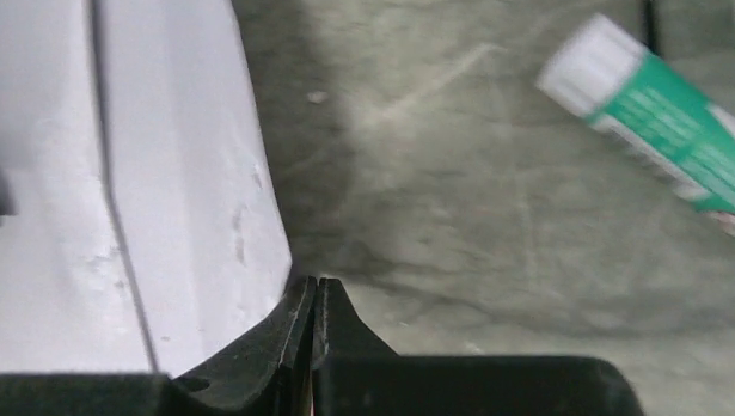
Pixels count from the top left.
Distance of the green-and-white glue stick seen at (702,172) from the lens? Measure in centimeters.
11.3cm

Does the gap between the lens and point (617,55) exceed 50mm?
yes

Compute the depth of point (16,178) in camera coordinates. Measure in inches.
6.8in

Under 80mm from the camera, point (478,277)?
no

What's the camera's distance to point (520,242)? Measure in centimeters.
14.5cm

